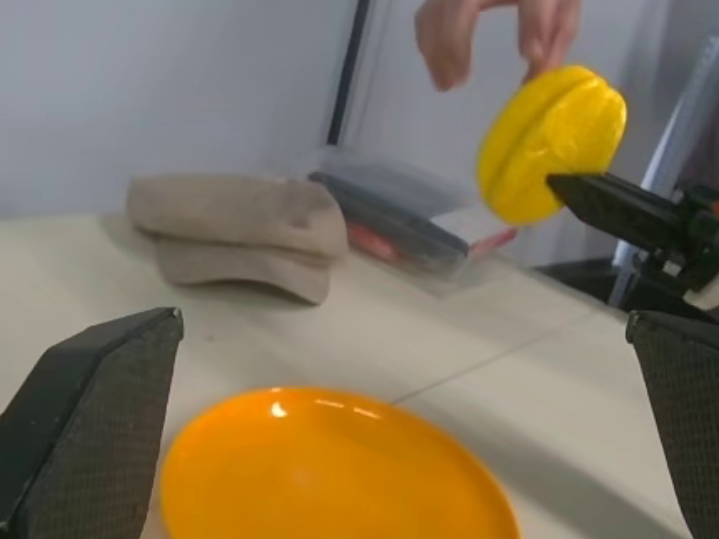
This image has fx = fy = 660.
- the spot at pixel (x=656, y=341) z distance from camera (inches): 4
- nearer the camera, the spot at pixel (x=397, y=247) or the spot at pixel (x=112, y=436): spot at pixel (x=112, y=436)
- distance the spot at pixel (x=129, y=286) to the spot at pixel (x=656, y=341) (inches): 20
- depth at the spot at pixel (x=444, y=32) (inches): 16
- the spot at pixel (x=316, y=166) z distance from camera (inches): 32
